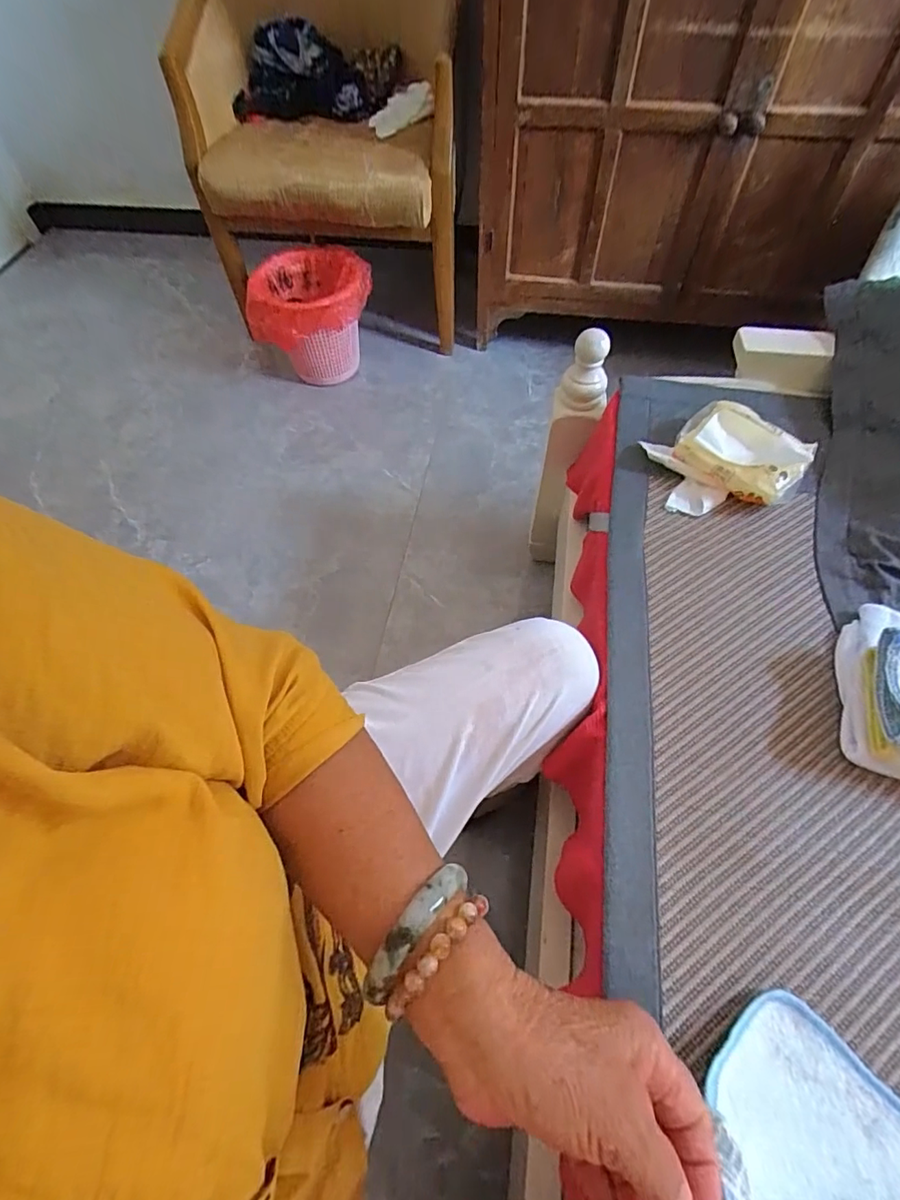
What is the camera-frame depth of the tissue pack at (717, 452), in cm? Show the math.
Opposite edges: (641, 447), (816, 447)
Real size across the view ≈ 19.5 cm
Size in the image = 816 - 641 = 175 px
Focal length ≈ 510 px
Depth = focal length × real size / size in the image = 510 × 19.5 / 175 = 56.8 cm
